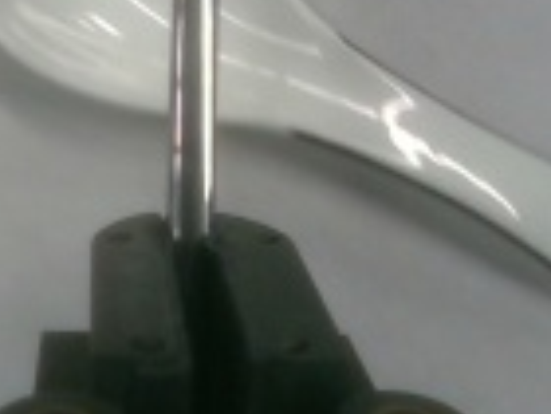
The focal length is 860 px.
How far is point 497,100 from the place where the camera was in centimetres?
16.7

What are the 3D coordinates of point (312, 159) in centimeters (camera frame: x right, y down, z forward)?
(0.6, -0.8, 15.8)

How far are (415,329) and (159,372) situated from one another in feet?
0.314

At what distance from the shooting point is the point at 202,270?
0.307 ft

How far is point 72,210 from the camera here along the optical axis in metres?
0.148

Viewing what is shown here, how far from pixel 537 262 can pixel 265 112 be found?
58mm

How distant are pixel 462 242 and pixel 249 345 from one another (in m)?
0.095

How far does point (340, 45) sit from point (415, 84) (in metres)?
0.015

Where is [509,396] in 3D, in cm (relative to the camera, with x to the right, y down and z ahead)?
(4.0, 3.4, 16.2)

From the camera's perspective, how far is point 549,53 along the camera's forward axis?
0.558ft

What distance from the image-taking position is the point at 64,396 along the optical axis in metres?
0.071

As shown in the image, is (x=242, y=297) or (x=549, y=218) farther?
(x=549, y=218)

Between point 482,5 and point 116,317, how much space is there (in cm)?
11.4

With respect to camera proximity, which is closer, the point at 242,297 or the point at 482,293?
the point at 242,297

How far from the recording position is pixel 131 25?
142 millimetres

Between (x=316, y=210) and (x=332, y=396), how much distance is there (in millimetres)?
84

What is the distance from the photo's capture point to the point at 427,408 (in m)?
0.074

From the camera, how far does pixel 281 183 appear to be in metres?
0.157

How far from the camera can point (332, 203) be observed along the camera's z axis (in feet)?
0.520

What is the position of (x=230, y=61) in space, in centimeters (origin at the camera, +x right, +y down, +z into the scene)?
(-0.8, -2.4, 14.5)

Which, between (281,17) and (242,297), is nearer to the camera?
(242,297)
